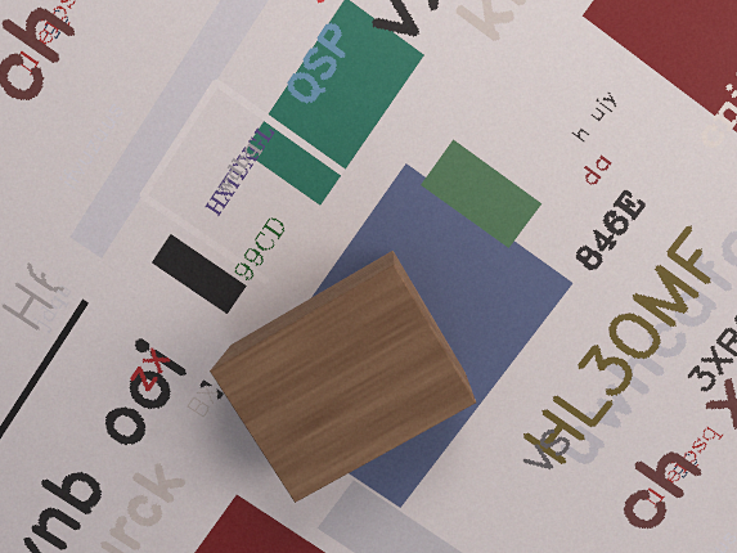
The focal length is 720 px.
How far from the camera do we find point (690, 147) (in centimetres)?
23.4

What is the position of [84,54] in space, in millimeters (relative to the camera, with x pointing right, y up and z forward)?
(-92, 72, 234)

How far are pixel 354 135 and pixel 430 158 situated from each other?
0.026m

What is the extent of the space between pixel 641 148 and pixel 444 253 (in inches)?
2.87

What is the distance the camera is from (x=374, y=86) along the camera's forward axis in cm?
23.4

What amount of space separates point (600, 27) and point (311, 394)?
14.7 centimetres

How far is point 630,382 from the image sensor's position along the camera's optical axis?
0.248 m

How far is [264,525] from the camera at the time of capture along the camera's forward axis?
0.854ft

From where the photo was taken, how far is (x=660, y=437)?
0.251 meters

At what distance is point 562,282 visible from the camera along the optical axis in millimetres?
243

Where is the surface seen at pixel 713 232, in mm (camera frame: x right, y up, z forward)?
(115, 15, 239)

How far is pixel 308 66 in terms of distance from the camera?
233mm

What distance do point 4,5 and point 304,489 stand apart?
182 millimetres

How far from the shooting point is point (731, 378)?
0.247m
